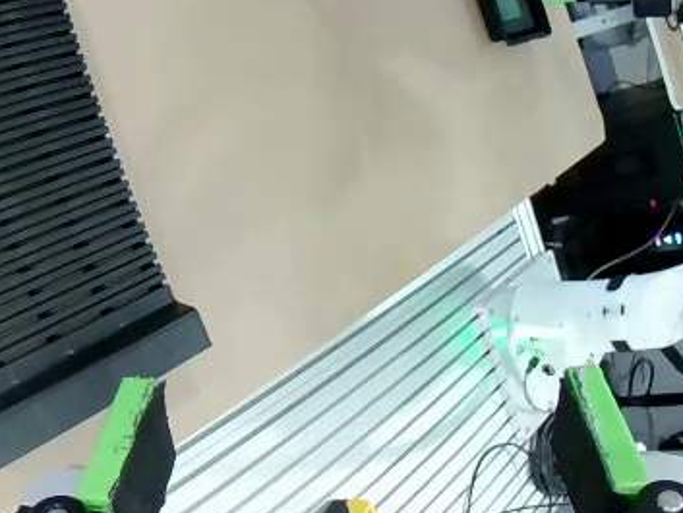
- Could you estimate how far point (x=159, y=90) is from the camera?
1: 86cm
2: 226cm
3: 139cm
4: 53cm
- 4
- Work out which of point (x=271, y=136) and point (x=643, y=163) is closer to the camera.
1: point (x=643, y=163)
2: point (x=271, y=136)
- 2
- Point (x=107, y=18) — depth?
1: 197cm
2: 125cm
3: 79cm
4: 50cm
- 4
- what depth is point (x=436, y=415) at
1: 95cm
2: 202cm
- 1
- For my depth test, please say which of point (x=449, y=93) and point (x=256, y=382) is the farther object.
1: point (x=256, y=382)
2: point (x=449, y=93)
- 2
